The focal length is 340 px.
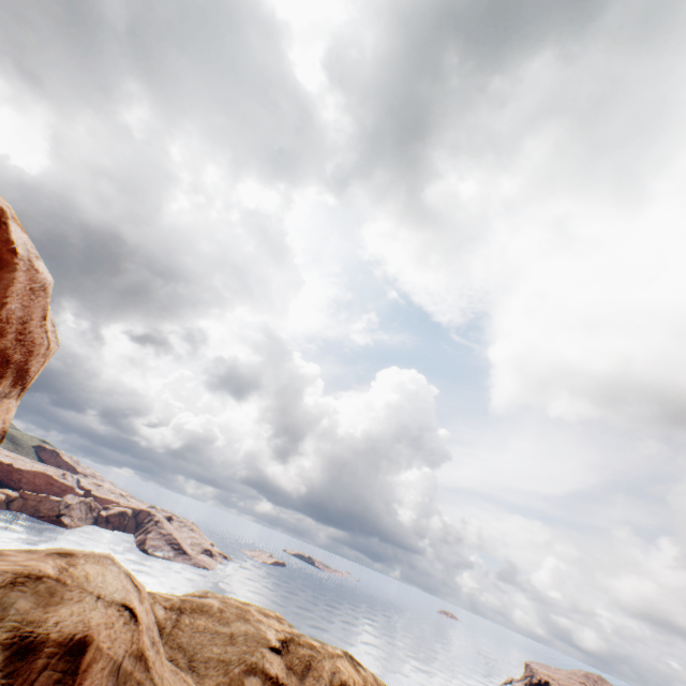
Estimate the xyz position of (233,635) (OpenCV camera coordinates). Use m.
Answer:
(-1.97, 5.25, 6.16)

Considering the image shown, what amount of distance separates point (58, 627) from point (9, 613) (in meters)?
0.45

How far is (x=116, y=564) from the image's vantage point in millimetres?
4938

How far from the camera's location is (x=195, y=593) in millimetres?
8281

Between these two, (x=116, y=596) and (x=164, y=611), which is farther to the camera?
(x=164, y=611)

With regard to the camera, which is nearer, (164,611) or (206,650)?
(206,650)

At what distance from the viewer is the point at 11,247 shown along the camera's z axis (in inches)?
149

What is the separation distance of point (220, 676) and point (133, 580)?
196cm

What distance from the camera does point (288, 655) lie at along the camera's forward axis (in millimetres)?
5996

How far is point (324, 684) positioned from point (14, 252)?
25.0ft

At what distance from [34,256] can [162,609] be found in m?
6.38

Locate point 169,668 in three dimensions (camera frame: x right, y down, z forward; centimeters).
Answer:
(-223, 419, 442)

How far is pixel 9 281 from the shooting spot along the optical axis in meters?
3.77

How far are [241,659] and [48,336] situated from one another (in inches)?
231

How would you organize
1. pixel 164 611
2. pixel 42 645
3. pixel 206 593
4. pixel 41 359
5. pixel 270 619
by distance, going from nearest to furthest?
pixel 42 645, pixel 41 359, pixel 164 611, pixel 270 619, pixel 206 593

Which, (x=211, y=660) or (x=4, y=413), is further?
(x=211, y=660)

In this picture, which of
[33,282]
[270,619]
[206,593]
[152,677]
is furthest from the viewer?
[206,593]

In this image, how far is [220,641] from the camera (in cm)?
598

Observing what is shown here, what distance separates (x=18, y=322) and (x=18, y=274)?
613mm

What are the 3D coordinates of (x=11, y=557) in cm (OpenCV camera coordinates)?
(-391, 253, 404)

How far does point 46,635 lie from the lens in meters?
3.18

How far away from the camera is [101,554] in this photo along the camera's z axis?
4953 millimetres

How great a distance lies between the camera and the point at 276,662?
5641 mm
